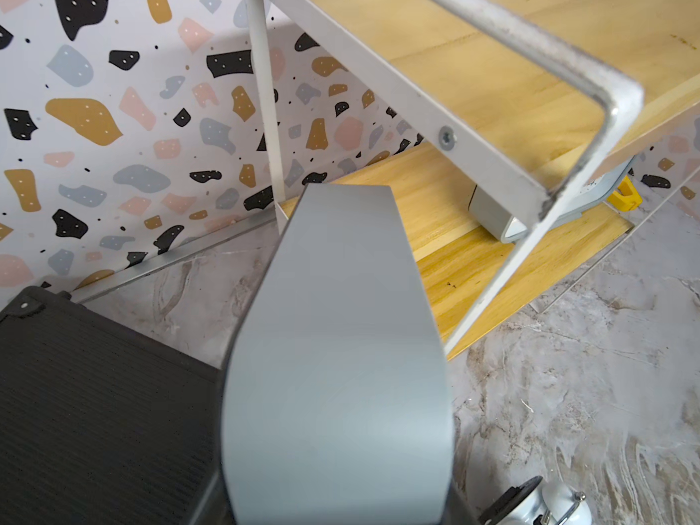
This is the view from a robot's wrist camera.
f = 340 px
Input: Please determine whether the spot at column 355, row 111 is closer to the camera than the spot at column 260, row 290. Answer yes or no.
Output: no
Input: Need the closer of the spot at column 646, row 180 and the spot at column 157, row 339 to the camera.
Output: spot at column 157, row 339
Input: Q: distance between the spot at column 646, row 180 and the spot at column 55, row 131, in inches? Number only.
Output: 37.0
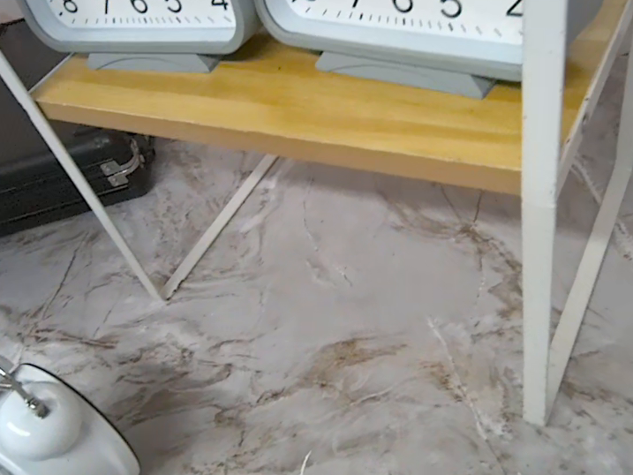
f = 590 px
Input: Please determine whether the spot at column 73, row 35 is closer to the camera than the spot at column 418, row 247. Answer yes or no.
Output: yes
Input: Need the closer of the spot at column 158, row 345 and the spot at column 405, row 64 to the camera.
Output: spot at column 405, row 64
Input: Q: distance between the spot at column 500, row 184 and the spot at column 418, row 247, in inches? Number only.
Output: 8.1
